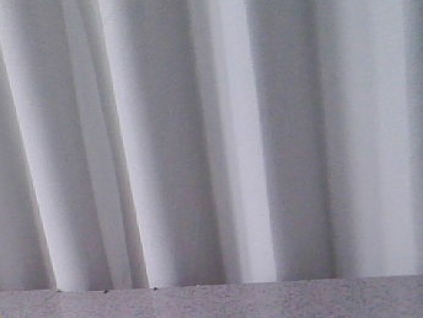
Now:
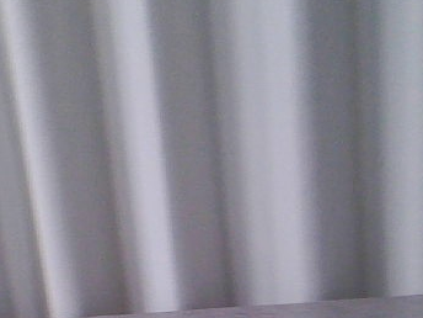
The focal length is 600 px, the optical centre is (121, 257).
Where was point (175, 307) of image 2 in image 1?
[275, 278]
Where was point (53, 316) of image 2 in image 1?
[149, 284]
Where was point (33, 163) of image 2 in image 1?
[129, 133]
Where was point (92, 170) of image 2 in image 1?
[189, 138]
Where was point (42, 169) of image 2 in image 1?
[138, 139]
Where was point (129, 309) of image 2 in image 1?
[227, 279]
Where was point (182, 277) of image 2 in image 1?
[282, 248]
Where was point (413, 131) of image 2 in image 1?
out of view
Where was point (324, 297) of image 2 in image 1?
out of view
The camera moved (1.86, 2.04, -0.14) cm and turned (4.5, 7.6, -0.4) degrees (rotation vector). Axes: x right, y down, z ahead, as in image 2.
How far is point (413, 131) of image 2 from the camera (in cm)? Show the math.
Same point in image 1: out of view, so can't triangulate
Depth: about 60.0 cm
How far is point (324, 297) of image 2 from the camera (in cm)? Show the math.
Same point in image 1: out of view, so can't triangulate
Depth: about 66.3 cm
